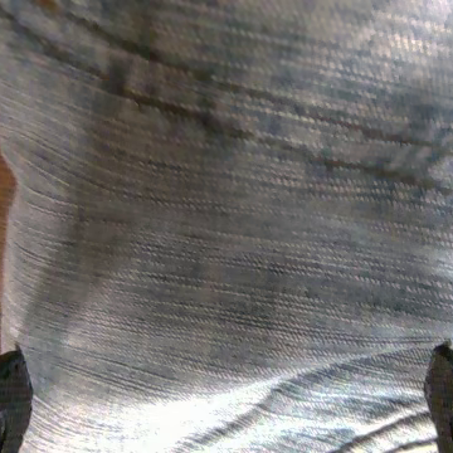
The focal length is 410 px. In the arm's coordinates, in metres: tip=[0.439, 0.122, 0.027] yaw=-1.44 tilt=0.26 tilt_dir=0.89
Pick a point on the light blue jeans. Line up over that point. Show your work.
Light blue jeans: pixel (324, 195)
Where the gripper would land: (248, 305)
Error right in the picture ≈ 0.021 m
Error up in the picture ≈ 0.037 m
Picture right, in the arm's axes = (cos(yaw), sin(yaw)) = (cos(-1.44), sin(-1.44)) = (0.130, -0.991)
Picture up, in the arm's axes = (-sin(yaw), cos(yaw)) = (0.991, 0.130)
Move = error right × picture right + error up × picture up = 0.021 × (0.130, -0.991) + 0.037 × (0.991, 0.130) = (0.039, -0.016) m
Target = tip + move = (0.439, 0.122) + (0.039, -0.016) = (0.478, 0.106) m
Length of the move = √(0.039² + (-0.016)²) = 0.042 m
Lined up before the move (within 0.02 m)? 0.042 ≥ 0.02, so no
